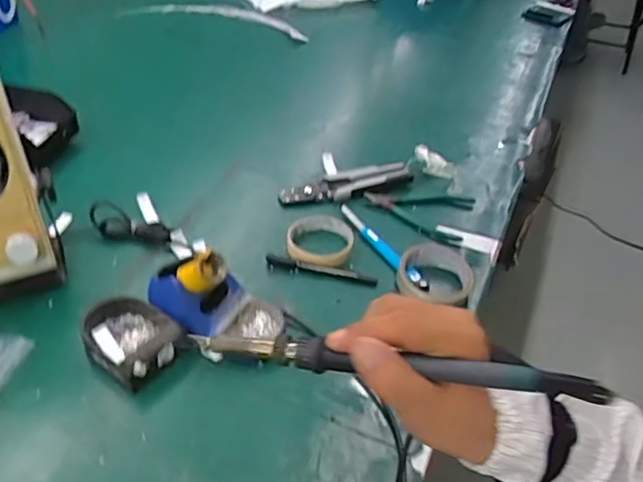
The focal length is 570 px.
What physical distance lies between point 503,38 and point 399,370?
114.8cm

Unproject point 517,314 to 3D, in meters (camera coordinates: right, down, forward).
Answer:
(0.592, 0.224, 1.732)

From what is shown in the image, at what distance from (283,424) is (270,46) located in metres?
0.974

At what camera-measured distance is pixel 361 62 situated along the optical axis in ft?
4.424

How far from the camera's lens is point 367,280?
2.228ft

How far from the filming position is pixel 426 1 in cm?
140.0

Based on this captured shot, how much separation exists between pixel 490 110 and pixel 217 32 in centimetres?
62.6

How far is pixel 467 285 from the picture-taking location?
667 millimetres

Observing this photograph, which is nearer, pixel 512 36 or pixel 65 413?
pixel 65 413

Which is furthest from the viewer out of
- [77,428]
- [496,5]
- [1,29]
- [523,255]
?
[523,255]

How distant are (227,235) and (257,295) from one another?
0.524ft

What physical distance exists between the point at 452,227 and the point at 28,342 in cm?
52.0

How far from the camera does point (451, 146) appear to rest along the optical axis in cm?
93.0

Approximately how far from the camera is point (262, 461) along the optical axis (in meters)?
0.507

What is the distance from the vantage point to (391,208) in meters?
0.785

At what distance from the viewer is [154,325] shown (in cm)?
60.7

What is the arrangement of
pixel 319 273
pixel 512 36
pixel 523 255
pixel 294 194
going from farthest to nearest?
pixel 523 255
pixel 512 36
pixel 294 194
pixel 319 273

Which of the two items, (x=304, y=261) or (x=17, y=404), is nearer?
(x=17, y=404)

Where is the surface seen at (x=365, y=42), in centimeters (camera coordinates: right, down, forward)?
(10.3, -46.4, 133.8)

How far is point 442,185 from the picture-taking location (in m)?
0.843

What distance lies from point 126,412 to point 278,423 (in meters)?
0.142

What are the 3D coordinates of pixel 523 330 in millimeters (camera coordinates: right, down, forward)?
(617, 273, 1753)

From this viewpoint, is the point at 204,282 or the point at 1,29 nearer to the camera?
the point at 204,282
